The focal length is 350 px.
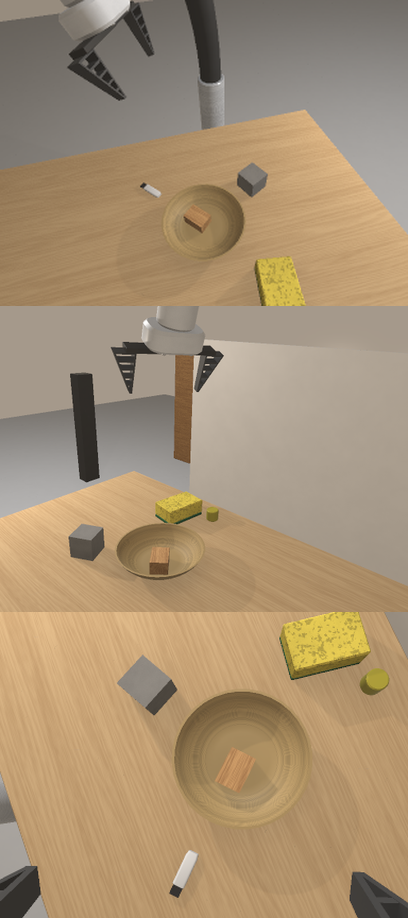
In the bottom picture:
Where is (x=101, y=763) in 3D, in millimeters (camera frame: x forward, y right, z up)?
(436, -125, 3)

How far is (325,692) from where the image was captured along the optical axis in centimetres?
41.6

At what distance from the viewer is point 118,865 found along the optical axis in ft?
1.398

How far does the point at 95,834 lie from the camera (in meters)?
0.431

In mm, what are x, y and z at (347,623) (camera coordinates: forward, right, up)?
(382, 166, 165)

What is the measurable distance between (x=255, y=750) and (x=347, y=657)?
15.1 centimetres

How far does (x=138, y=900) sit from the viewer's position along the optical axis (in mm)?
421

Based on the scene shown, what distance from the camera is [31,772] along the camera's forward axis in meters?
0.444

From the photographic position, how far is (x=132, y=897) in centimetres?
42.2

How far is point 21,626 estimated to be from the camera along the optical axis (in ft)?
1.502

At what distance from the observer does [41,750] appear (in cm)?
44.4

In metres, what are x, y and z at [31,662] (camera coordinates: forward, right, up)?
(0.453, -0.219, 0.132)

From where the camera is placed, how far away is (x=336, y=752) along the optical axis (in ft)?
1.346
